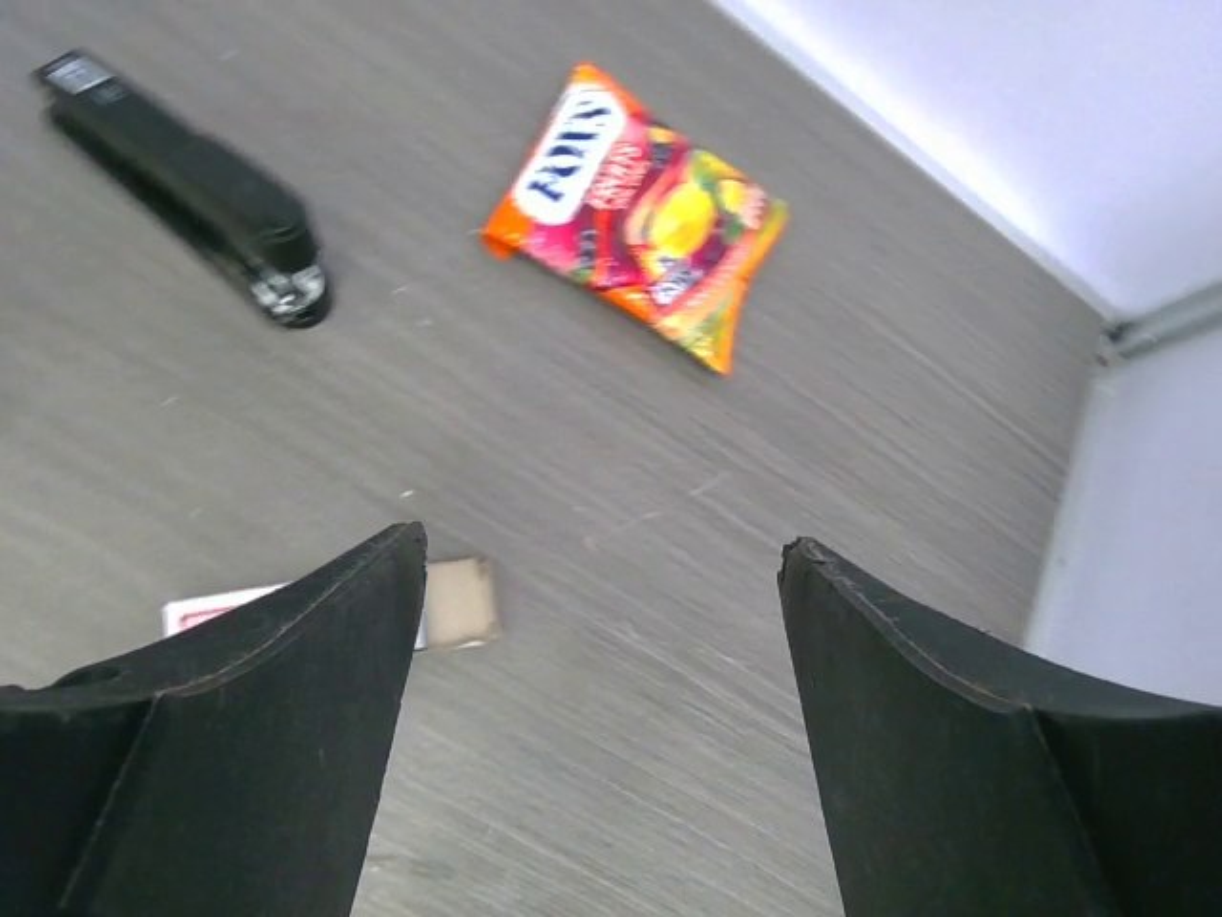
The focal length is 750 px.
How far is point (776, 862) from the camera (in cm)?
38.0
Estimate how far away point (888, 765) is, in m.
0.092
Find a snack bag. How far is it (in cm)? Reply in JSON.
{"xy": [625, 209], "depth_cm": 41.7}
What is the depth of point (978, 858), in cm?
7.1
